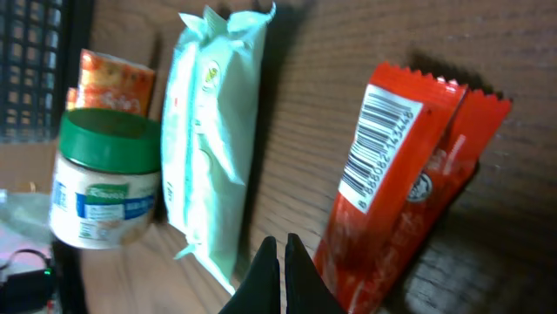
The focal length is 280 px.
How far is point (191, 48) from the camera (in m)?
0.132
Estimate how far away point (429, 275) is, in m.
0.078
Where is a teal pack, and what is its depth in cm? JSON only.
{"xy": [210, 112], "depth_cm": 11.6}
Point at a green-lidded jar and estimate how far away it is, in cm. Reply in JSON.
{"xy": [107, 171], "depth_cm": 17.2}
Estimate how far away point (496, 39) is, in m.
0.070
